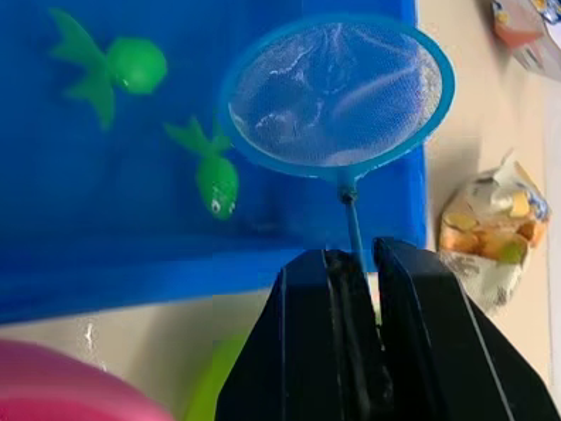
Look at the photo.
Operator: Estimate the true distance between pixel 539,67 and pixel 268,119. (in mm) Answer in JSON.
Robot: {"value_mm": 378}
Operator: Measured from the camera, is pixel 539,67 farther than pixel 268,119? Answer in JSON.
Robot: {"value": true}
Operator: What's the camera's distance to pixel 340,163, in mm? Answer in JSON.
Robot: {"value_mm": 170}
Operator: Quick check: how far is pixel 206,206 from pixel 479,264, in mm? Answer in JSON.
Robot: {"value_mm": 225}
